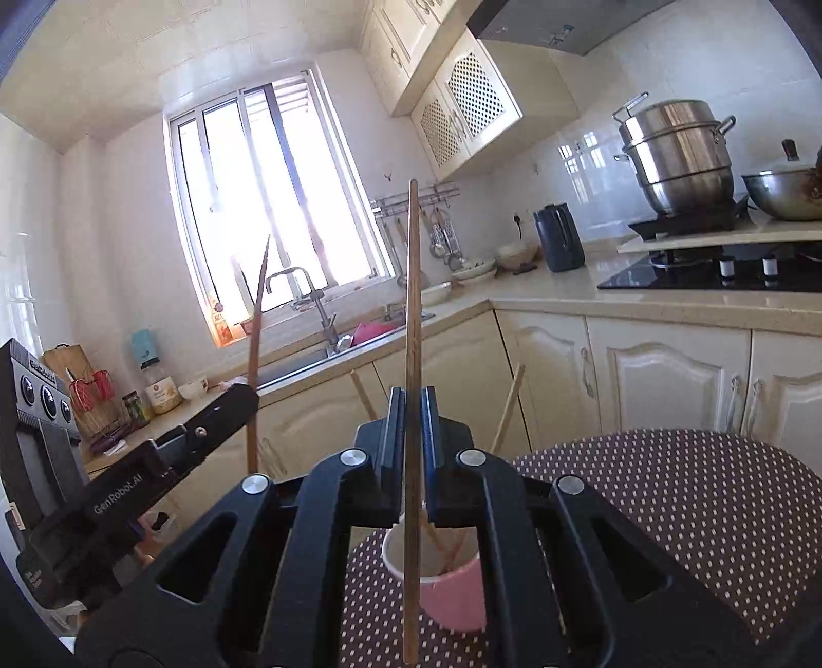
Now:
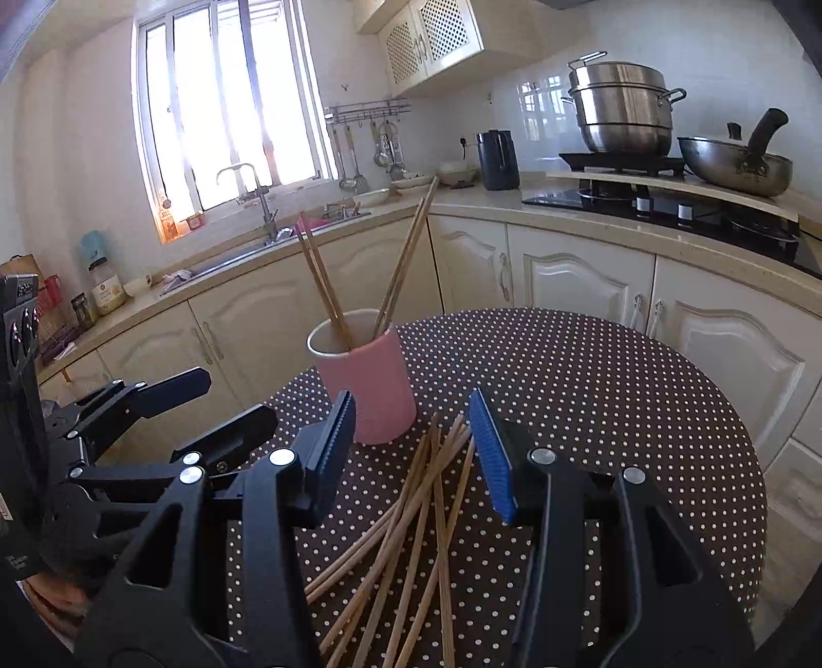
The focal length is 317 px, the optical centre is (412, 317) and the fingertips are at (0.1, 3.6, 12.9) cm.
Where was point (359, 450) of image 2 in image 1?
[435, 633]
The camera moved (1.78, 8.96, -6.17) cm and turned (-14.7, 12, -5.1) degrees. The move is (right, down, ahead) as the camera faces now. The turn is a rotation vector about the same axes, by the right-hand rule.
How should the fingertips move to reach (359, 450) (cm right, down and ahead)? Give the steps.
In image 1: (435, 633)
Lens distortion: too large to triangulate
Depth by eye: about 28.1 cm
Right of the camera: about -5.1 cm
Down from the camera: about 12.8 cm
Offset = (right, down, depth) - fingertips = (-5.1, 12.8, 28.1) - (0.1, 3.6, 12.9) = (-5.2, 9.2, 15.2) cm
Would the fingertips close on that exact spot? no
